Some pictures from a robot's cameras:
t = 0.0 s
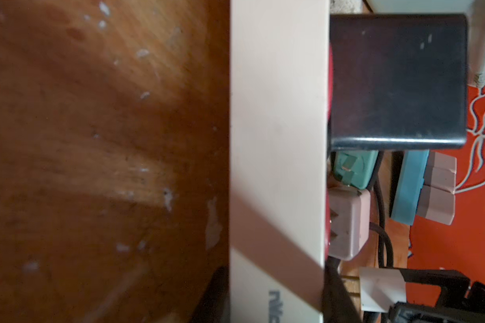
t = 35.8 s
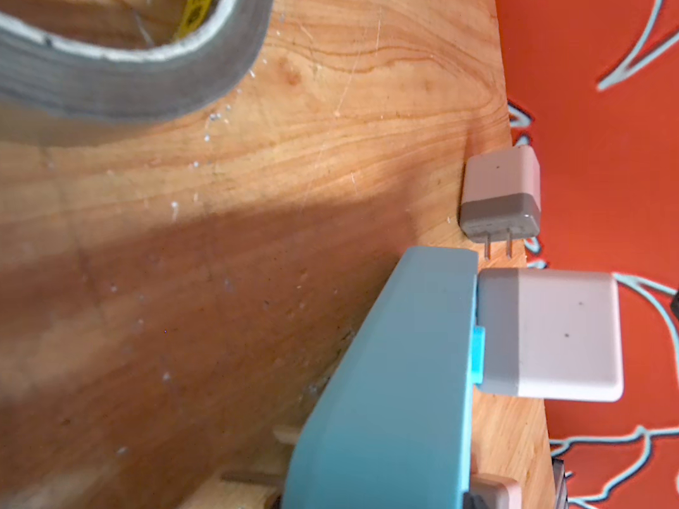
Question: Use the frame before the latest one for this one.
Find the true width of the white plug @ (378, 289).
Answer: approximately 39 millimetres

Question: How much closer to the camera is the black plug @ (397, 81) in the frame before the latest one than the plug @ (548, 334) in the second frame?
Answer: 67 millimetres

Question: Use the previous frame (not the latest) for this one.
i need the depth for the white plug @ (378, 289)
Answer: approximately 221 millimetres

